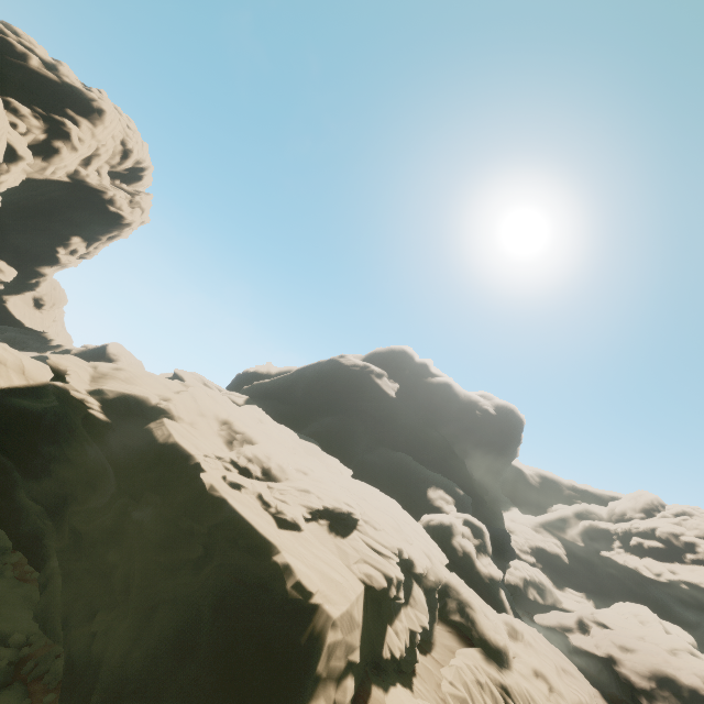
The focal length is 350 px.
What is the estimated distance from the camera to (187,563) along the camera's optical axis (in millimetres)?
14758

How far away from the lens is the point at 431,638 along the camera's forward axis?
21.7 meters

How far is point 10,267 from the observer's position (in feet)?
173

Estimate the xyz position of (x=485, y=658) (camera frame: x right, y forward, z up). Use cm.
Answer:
(824, 2170, -1889)

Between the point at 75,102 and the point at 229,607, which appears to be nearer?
the point at 229,607

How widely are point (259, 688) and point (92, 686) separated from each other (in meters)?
5.53

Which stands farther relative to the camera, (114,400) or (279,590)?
(114,400)

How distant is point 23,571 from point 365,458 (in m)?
34.1

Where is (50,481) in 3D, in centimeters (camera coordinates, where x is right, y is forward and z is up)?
(-1543, 1798, -660)

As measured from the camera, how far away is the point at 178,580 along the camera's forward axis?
46.0 feet

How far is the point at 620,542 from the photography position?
201 ft

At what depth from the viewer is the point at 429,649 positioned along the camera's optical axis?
2062 centimetres

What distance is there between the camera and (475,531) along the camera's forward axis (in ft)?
121

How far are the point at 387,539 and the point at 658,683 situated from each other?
31.3 m

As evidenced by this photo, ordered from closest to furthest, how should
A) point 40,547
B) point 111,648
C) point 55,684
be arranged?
1. point 111,648
2. point 55,684
3. point 40,547

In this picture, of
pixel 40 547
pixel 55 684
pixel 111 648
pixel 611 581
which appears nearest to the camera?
pixel 111 648

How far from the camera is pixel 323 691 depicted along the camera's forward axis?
12.2 m

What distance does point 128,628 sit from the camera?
41.5 ft

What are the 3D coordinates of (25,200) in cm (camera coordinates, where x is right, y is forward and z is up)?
(-4560, 4922, 2115)

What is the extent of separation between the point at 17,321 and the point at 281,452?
6233 centimetres

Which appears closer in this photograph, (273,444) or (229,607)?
(229,607)

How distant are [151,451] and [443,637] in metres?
21.2

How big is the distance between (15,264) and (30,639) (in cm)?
5896
